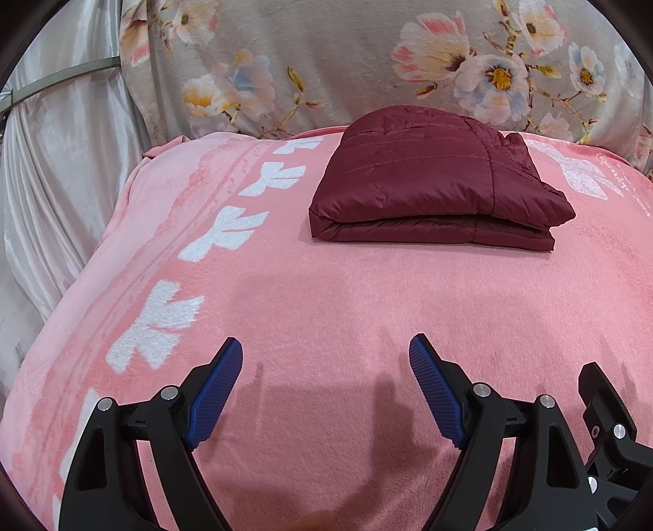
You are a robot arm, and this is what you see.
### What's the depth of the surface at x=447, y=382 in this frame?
7.7 cm.

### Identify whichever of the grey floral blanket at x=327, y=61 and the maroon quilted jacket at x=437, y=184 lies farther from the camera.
The grey floral blanket.

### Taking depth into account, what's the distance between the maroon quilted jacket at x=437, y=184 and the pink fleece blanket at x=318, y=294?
13.0 cm.

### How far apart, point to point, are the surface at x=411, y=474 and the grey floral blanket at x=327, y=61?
62.9 cm.

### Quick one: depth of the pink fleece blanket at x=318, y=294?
19.3 cm.

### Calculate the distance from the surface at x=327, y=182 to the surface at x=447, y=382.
20.9 cm.

